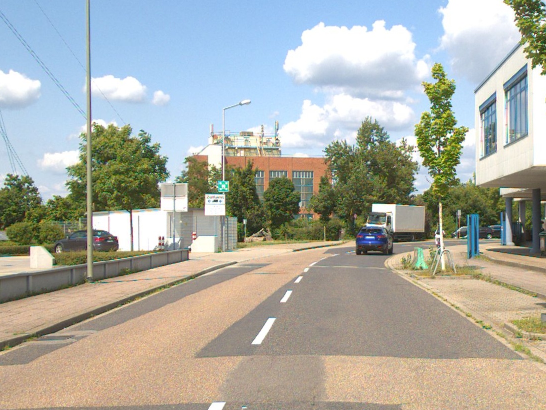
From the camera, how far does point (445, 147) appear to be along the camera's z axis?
2592 cm

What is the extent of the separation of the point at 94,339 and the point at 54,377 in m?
2.84

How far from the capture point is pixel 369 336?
11131 mm

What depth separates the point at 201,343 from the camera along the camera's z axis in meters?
10.5

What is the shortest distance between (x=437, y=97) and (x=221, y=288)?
9995 mm

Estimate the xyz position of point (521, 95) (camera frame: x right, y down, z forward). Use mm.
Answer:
(13037, -5483, 41677)

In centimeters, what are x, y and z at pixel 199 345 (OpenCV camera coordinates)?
(-94, 171, 1050)

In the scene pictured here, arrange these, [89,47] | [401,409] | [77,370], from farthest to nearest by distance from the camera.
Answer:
[89,47], [77,370], [401,409]

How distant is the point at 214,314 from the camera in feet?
46.0

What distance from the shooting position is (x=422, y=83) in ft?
86.1

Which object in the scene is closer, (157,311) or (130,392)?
(130,392)

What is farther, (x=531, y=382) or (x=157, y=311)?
(x=157, y=311)

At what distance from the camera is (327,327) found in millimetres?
11783

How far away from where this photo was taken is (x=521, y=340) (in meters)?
10.6

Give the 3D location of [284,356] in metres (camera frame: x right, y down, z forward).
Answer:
(0.12, 1.63, 9.15)

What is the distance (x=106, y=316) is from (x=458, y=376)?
8.09m

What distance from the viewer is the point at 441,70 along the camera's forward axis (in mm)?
26168

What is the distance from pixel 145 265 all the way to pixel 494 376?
22114 mm

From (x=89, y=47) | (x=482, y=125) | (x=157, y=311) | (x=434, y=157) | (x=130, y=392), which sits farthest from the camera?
(x=482, y=125)

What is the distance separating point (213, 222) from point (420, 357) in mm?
46520

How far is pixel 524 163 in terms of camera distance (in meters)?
40.2

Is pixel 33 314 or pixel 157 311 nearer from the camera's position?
pixel 33 314

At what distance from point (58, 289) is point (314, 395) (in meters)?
13.0
